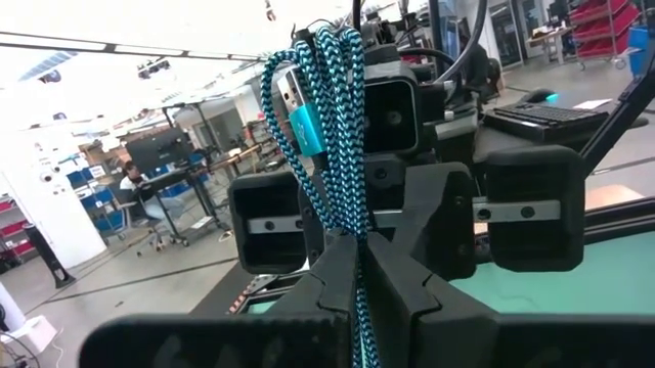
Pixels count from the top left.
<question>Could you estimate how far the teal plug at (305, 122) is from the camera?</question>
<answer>0.3 ft.</answer>
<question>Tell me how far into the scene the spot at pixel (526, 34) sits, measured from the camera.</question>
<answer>15.1 ft.</answer>
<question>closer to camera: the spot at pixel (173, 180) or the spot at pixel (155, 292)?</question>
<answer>The spot at pixel (155, 292).</answer>
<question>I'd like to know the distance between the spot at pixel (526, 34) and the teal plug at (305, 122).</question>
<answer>18.7 ft.</answer>
